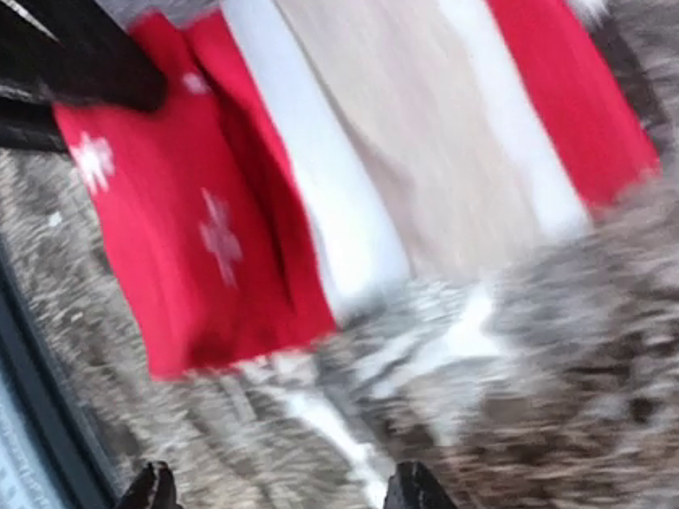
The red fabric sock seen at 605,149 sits 7 cm from the gripper's fingertips.
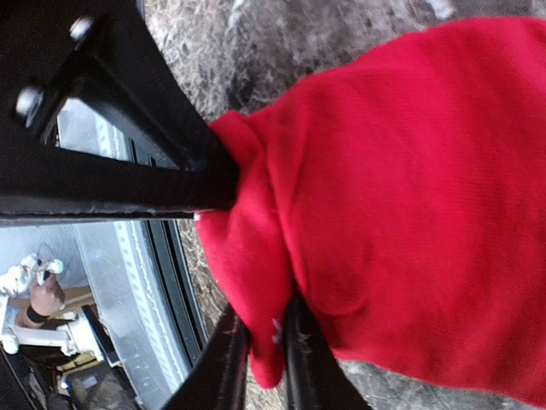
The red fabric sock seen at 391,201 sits 5 cm from the gripper's fingertips.
